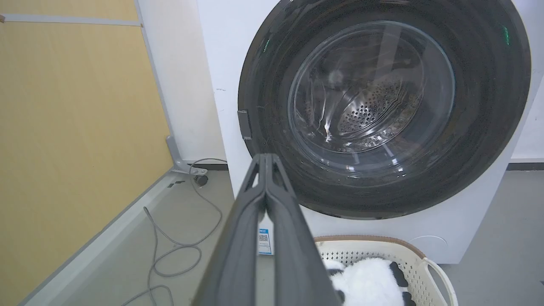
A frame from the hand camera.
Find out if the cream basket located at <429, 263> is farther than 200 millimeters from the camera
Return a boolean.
True
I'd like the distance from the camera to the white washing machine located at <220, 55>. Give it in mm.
~397 millimeters
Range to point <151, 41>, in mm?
~934 millimeters
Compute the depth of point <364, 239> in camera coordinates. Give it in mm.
~528 millimeters
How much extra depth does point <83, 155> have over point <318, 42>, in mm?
~316 millimeters
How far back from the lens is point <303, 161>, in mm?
~473 millimeters
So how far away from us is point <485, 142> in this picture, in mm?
~358 millimeters
